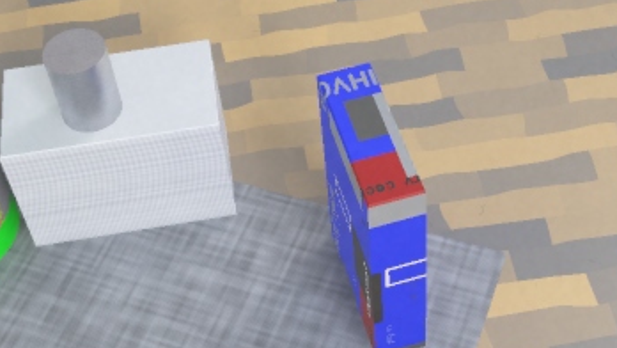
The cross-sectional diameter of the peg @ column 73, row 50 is 2.4 centimeters.
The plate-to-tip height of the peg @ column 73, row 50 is 3.3 centimeters.
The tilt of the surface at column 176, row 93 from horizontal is 0°.
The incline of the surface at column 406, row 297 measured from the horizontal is 90°.
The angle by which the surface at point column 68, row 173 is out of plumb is 0°.
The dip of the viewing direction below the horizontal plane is 51°.
